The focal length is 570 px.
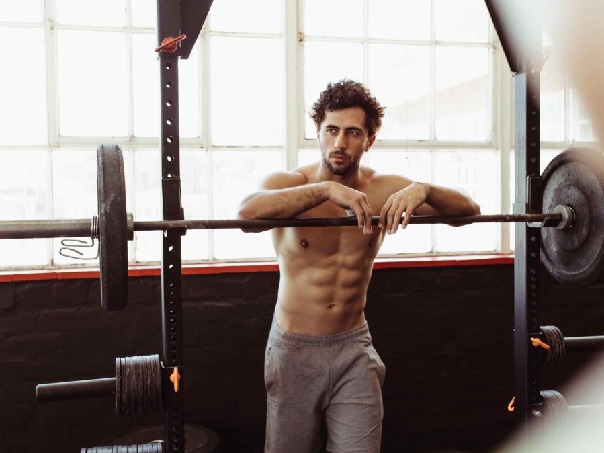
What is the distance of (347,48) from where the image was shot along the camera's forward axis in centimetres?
281

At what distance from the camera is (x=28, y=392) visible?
2442 mm

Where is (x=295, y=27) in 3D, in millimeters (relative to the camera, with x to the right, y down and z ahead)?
(-32, -938, 2720)

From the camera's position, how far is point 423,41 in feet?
9.50

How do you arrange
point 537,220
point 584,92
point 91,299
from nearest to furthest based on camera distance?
point 584,92, point 537,220, point 91,299

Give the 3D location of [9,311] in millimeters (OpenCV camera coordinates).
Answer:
(-1230, 358, 2417)

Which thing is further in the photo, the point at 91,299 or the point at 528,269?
the point at 91,299

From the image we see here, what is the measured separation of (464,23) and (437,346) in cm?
164

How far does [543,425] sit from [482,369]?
115 centimetres

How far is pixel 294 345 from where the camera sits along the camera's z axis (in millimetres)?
2041

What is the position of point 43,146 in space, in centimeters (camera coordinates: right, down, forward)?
(-114, -35, 253)

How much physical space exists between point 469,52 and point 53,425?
2660 millimetres

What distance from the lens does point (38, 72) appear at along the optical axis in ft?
8.28

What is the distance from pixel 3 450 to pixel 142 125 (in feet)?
5.00

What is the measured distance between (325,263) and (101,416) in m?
1.25

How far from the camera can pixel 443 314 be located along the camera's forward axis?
283cm

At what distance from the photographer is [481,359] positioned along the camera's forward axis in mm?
2890

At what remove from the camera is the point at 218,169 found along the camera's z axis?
2699 mm

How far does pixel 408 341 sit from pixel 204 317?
99 centimetres

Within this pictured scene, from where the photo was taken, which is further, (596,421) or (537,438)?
(596,421)

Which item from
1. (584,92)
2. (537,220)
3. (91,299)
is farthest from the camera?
(91,299)

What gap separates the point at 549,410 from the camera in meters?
1.76

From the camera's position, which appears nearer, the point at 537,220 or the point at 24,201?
the point at 537,220
